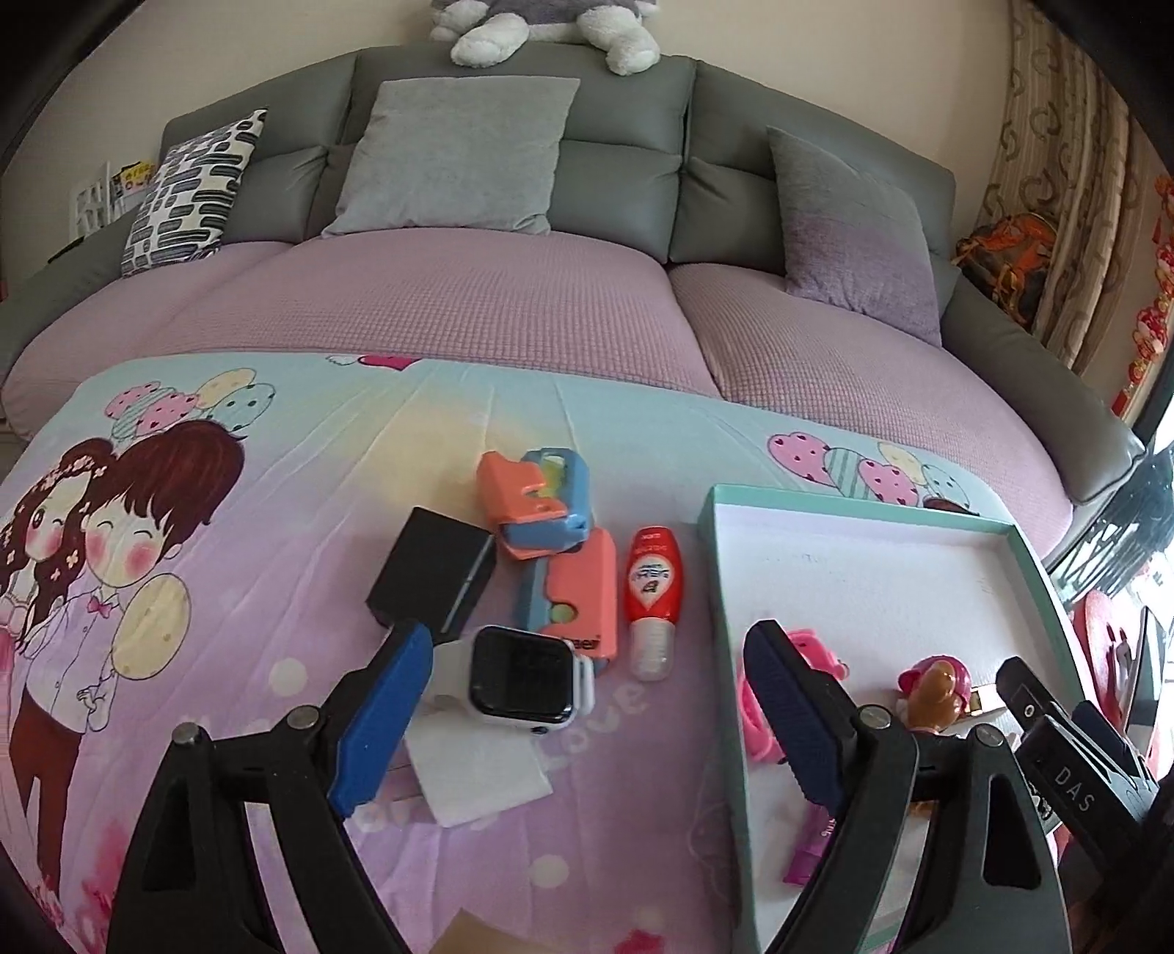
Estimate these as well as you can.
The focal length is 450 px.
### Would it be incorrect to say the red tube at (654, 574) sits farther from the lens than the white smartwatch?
No

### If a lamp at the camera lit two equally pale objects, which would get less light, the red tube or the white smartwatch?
The red tube

